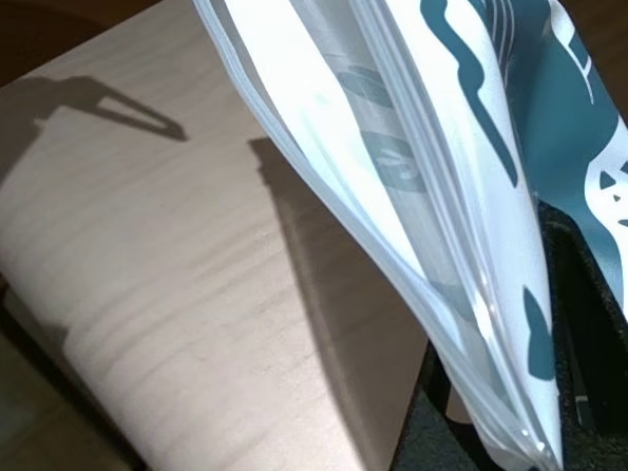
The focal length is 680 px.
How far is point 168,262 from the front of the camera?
32.8 centimetres

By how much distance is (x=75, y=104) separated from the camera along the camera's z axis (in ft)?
1.298

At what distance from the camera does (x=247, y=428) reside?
0.278 m

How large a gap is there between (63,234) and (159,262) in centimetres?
5.3

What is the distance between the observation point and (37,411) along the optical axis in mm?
1209

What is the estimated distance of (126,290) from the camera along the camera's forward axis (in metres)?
0.325

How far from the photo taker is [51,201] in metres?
0.362

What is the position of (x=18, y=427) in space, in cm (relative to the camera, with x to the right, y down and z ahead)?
(-45.8, 30.7, 119.9)

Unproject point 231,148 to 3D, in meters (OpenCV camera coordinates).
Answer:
(-0.038, -0.044, 0.360)

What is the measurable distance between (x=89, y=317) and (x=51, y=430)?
0.953 metres

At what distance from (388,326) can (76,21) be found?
0.764 meters

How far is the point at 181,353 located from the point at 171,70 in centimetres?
17.1

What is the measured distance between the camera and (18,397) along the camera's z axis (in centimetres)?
122.9

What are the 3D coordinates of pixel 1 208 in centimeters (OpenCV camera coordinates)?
(-14.9, -1.3, 37.1)

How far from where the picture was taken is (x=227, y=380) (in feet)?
0.954

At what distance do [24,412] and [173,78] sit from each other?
0.975 meters

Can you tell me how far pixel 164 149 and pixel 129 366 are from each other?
11.5 centimetres

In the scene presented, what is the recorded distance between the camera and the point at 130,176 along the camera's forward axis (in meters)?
0.361
